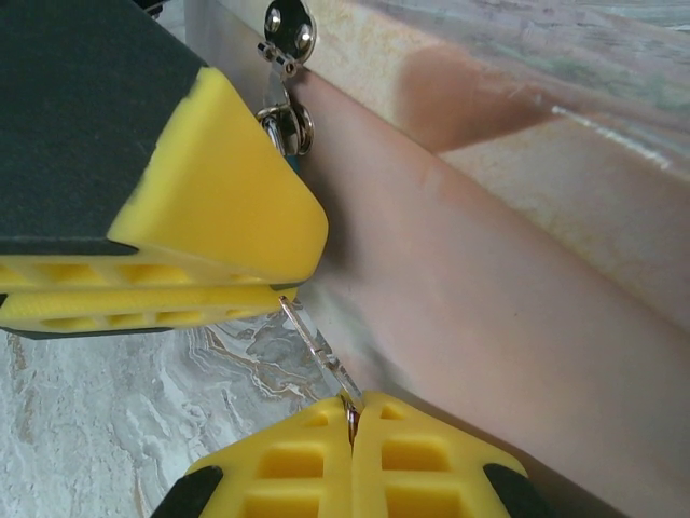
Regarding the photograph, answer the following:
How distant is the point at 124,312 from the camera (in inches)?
3.56

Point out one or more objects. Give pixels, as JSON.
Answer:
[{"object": "key", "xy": [318, 348]}]

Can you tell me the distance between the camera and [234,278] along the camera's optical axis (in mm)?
78

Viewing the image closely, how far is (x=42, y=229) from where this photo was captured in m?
0.06

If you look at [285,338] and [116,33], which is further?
[285,338]

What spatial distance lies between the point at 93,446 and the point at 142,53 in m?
0.22

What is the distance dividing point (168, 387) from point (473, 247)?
8.27 inches

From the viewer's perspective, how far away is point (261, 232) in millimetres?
77

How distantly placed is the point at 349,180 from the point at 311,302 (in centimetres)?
4.9

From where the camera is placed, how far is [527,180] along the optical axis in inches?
2.04

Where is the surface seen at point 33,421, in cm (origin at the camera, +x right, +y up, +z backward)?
(-17.6, -9.1, -23.5)

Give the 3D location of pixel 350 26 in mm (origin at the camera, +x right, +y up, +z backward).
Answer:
(1, 40, -73)

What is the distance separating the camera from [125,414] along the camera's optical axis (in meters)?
0.22

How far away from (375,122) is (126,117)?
42 mm

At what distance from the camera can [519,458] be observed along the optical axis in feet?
0.23

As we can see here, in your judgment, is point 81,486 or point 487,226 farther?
point 81,486

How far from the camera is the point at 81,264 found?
0.07 meters

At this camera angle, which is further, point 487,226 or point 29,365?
point 29,365
